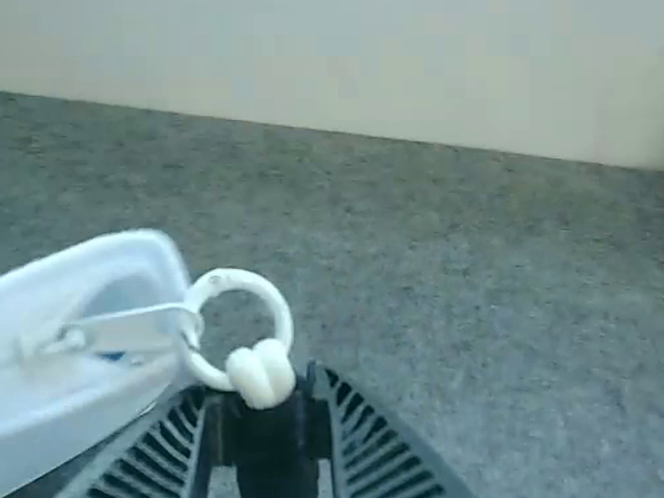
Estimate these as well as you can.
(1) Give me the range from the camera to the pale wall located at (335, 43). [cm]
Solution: ~43.6 cm
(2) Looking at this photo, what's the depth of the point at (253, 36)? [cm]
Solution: ~43.2 cm
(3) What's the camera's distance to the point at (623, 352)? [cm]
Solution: ~35.3 cm
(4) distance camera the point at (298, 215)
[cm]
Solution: ~39.3 cm
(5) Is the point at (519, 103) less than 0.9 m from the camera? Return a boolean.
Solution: true
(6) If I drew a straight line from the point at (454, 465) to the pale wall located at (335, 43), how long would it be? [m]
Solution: ~0.296 m
